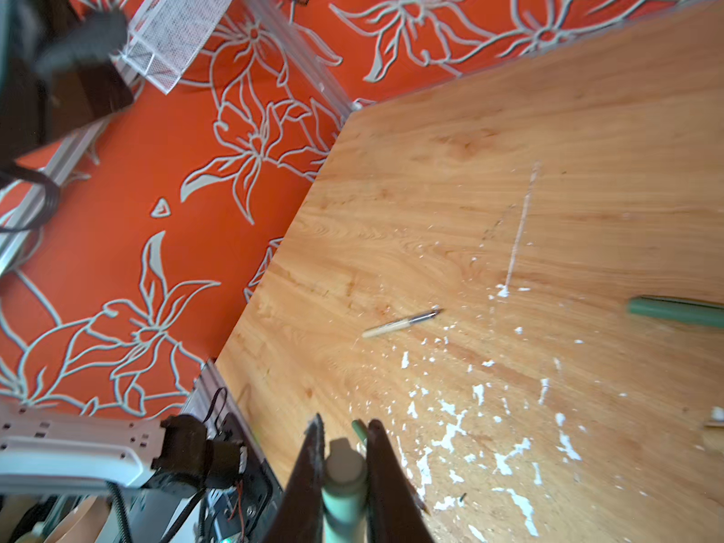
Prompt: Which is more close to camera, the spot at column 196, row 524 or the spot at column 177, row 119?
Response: spot at column 196, row 524

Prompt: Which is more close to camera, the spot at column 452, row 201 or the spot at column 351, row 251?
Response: spot at column 452, row 201

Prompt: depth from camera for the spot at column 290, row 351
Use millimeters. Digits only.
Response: 554

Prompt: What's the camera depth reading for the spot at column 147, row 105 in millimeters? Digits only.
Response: 578

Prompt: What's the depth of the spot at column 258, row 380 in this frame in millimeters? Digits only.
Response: 580

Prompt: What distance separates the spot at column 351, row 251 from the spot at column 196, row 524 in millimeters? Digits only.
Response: 494

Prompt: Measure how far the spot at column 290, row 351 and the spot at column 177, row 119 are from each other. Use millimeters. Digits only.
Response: 511

